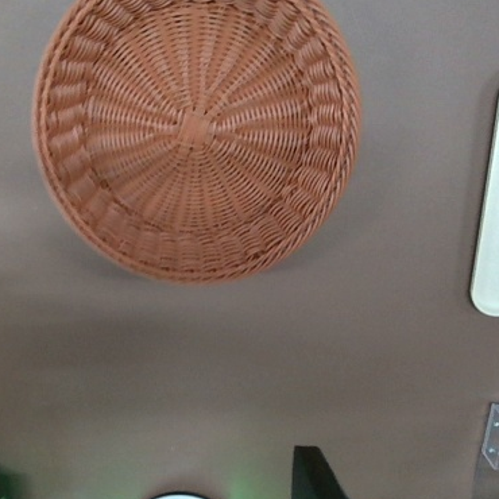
With 8 inches more along my pointing direction, would I still be short of the round reddish-brown basket located at column 197, row 104? Return a boolean. True
distance left right from fingers to the round reddish-brown basket located at column 197, row 104? 1.2 inches right.
As the gripper's camera sees it, which way, up or down, to aim at the round reddish-brown basket located at column 197, row 104? Up.
